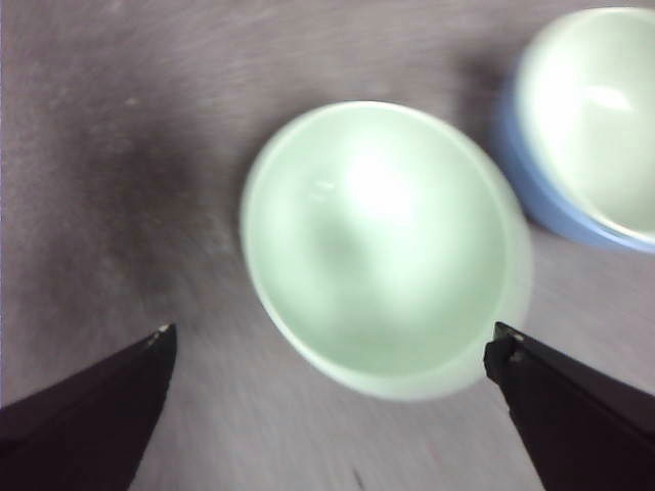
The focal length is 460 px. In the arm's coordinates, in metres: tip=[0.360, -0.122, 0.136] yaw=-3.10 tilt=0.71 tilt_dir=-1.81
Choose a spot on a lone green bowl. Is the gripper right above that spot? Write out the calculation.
Lone green bowl: at (384, 247)
Where the gripper would land: (282, 368)
Gap right in the image ≈ 0.055 m
Gap up in the image ≈ 0.068 m
Image right, in the arm's axes = (cos(yaw), sin(yaw)) = (cos(-3.10), sin(-3.10)) = (-0.999, -0.042)
Image up, in the arm's axes = (-sin(yaw), cos(yaw)) = (0.042, -0.999)
Move = gap right × image right + gap up × image up = 0.055 × (-0.999, -0.042) + 0.068 × (0.042, -0.999) = (-0.052, -0.070) m
New position = tip + move = (0.360, -0.122) + (-0.052, -0.070) = (0.308, -0.192) m
Length of the move = √((-0.052)² + (-0.070)²) = 0.087 m
Lined up (within 0.02 m)? 0.087 ≥ 0.02, so no
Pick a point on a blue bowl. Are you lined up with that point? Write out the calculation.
Blue bowl: at (532, 195)
Where the gripper would land: (282, 368)
Gap right in the image ≈ 0.139 m
Gap up in the image ≈ 0.097 m
Image right, in the arm's axes = (cos(yaw), sin(yaw)) = (cos(-3.10), sin(-3.10)) = (-0.999, -0.042)
Image up, in the arm's axes = (-sin(yaw), cos(yaw)) = (0.042, -0.999)
Move = gap right × image right + gap up × image up = 0.139 × (-0.999, -0.042) + 0.097 × (0.042, -0.999) = (-0.135, -0.103) m
New position = tip + move = (0.360, -0.122) + (-0.135, -0.103) = (0.225, -0.225) m
Length of the move = √((-0.135)² + (-0.103)²) = 0.170 m
Lined up (within 0.02 m)? 0.170 ≥ 0.02, so no
